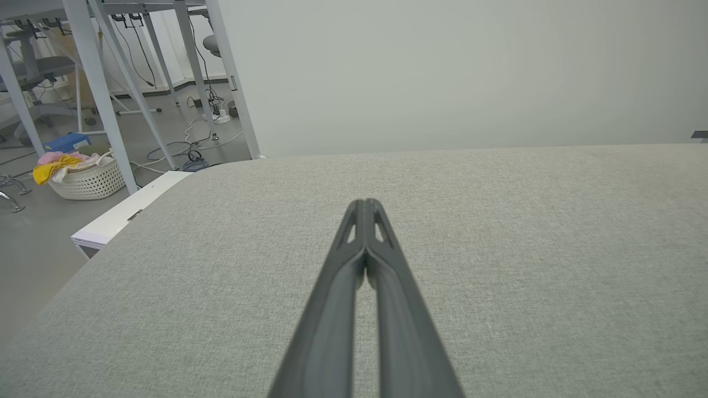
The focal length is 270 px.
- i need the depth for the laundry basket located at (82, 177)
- Approx. 100.2 centimetres
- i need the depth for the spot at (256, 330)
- Approx. 21.2 centimetres
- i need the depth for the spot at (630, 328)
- Approx. 18.5 centimetres
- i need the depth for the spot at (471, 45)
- Approx. 56.1 centimetres
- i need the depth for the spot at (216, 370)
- Approx. 19.1 centimetres
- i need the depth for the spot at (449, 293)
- Approx. 22.2 centimetres
